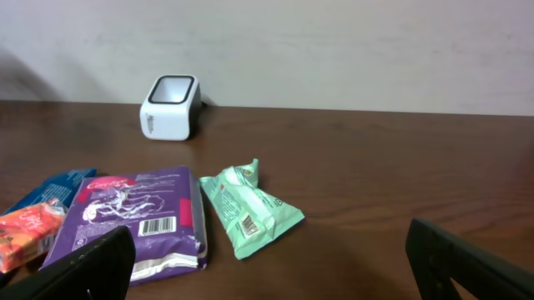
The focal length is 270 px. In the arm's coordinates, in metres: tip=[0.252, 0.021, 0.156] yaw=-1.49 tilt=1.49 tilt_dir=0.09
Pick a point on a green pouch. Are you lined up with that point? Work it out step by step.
Green pouch: at (249, 207)
Going straight down, the gripper lands: below the picture
Gap right in the picture ≈ -0.018 m
Gap up in the picture ≈ 0.158 m
Picture right, in the arm's axes = (cos(yaw), sin(yaw)) = (cos(-1.49), sin(-1.49)) = (0.081, -0.997)
Picture up, in the arm's axes = (-sin(yaw), cos(yaw)) = (0.997, 0.081)
Move = gap right × picture right + gap up × picture up = -0.018 × (0.081, -0.997) + 0.158 × (0.997, 0.081) = (0.156, 0.031) m
New position = tip + move = (0.252, 0.021) + (0.156, 0.031) = (0.408, 0.052) m
Length of the move = √(0.156² + 0.031²) = 0.159 m
Lined up (within 0.02 m)? 0.159 ≥ 0.02, so no
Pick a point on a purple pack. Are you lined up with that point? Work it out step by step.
Purple pack: at (137, 218)
Going straight down, the gripper lands: below the picture
Gap right in the picture ≈ -0.120 m
Gap up in the picture ≈ 0.119 m
Picture right, in the arm's axes = (cos(yaw), sin(yaw)) = (cos(-1.49), sin(-1.49)) = (0.081, -0.997)
Picture up, in the arm's axes = (-sin(yaw), cos(yaw)) = (0.997, 0.081)
Move = gap right × picture right + gap up × picture up = -0.120 × (0.081, -0.997) + 0.119 × (0.997, 0.081) = (0.109, 0.129) m
New position = tip + move = (0.252, 0.021) + (0.109, 0.129) = (0.361, 0.150) m
Length of the move = √(0.109² + 0.129²) = 0.169 m
Lined up (within 0.02 m)? 0.169 ≥ 0.02, so no
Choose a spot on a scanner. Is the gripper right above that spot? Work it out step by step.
Scanner: at (171, 106)
Going straight down, the gripper lands: below the picture
Gap right in the picture ≈ -0.164 m
Gap up in the picture ≈ 0.372 m
Picture right, in the arm's axes = (cos(yaw), sin(yaw)) = (cos(-1.49), sin(-1.49)) = (0.081, -0.997)
Picture up, in the arm's axes = (-sin(yaw), cos(yaw)) = (0.997, 0.081)
Move = gap right × picture right + gap up × picture up = -0.164 × (0.081, -0.997) + 0.372 × (0.997, 0.081) = (0.358, 0.194) m
New position = tip + move = (0.252, 0.021) + (0.358, 0.194) = (0.610, 0.215) m
Length of the move = √(0.358² + 0.194²) = 0.407 m
Lined up (within 0.02 m)? 0.407 ≥ 0.02, so no
